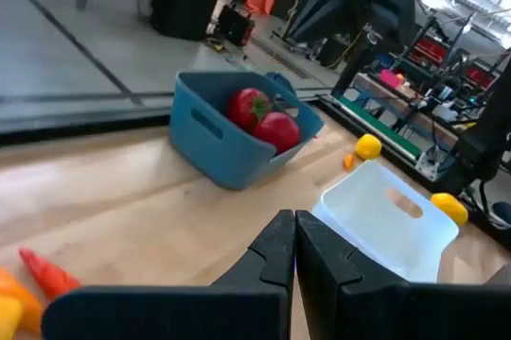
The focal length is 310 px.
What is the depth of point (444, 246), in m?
0.361
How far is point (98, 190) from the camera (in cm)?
26.7
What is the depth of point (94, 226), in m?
0.240
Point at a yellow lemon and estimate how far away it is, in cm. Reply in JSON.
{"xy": [368, 145], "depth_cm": 62.3}
